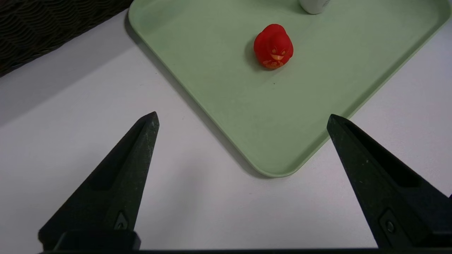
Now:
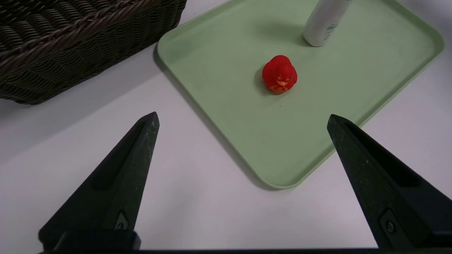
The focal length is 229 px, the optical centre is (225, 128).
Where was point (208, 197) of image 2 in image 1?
[196, 189]
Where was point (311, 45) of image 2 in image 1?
[308, 12]
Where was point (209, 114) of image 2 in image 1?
[194, 95]
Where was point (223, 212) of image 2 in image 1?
[213, 205]
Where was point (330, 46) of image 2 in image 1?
[329, 14]
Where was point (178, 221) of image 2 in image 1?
[164, 218]
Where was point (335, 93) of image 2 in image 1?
[334, 68]
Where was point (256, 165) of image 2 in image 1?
[249, 151]
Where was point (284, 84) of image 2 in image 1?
[279, 58]
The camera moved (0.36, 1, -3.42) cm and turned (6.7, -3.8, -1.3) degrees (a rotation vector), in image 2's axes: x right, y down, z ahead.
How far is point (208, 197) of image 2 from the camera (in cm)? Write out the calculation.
In image 1: (196, 189)
Lens distortion: small
With the camera's turn undone = (196, 189) rotated by (-6.7, 3.8, 1.3) degrees = (209, 218)
Parallax in y = 218 - 197 = 21 px
Pixels from centre = 218 - 128 = 90 px
Depth = (focal length * move down - pixels from centre * move ahead) / parallax = (229 * 1 - 90 * (-3.42)) / 21 = (229 - (-307.8)) / 21 = 536.8 / 21 = 25.6 cm
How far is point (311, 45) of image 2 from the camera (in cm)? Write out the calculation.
In image 1: (308, 12)
Lens distortion: small
With the camera's turn undone = (308, 12) rotated by (-6.7, 3.8, 1.3) degrees = (323, 43)
Parallax in x = 323 - 311 = 12 px
Pixels from centre = 323 - 225 = 98 px
Depth = (focal length * move right - pixels from centre * move ahead) / parallax = (229 * 0.36 - 98 * (-3.42)) / 12 = (82.44 - (-335.16)) / 12 = 417.6 / 12 = 34.8 cm
